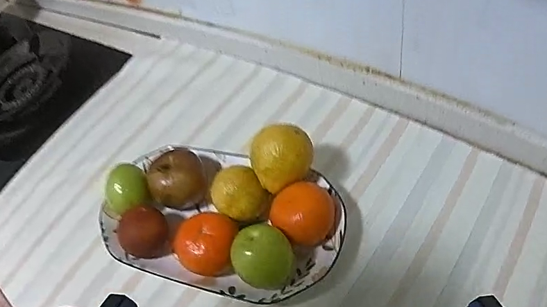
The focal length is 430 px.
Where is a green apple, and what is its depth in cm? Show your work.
Location: (262, 256)
Edges: (233, 241), (291, 270)
Size in the image = √((291 - 233)² + (270 - 241)²) = 65 px
Physical size ≈ 5.7 cm
Depth = focal length × physical size / size in the image = 430 × 5.7 / 65 = 37.7 cm
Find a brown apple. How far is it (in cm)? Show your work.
Location: (177, 177)
Edges: (170, 150), (182, 208)
Size in the image = √((182 - 170)² + (208 - 150)²) = 59 px
Physical size ≈ 6.2 cm
Depth = focal length × physical size / size in the image = 430 × 6.2 / 59 = 45.2 cm
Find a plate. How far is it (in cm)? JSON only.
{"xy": [312, 262], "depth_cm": 40.6}
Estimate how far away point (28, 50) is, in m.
0.672
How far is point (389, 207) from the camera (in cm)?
44.4
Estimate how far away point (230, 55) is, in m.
0.627
